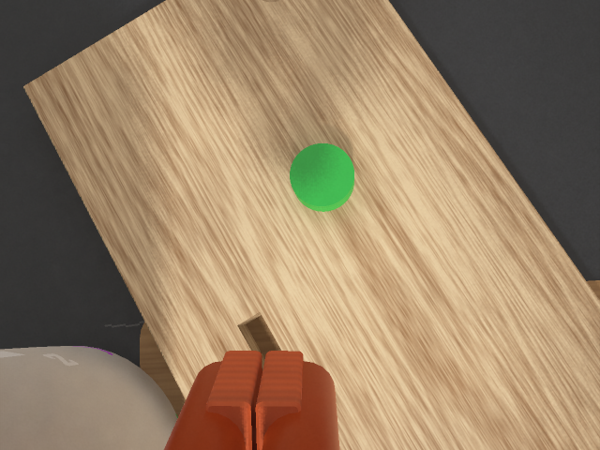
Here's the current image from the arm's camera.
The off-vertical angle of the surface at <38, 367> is 1°.
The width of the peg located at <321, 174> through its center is 2.2 centimetres.
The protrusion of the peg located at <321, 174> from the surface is 1.0 centimetres.
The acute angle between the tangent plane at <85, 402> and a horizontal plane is 89°.
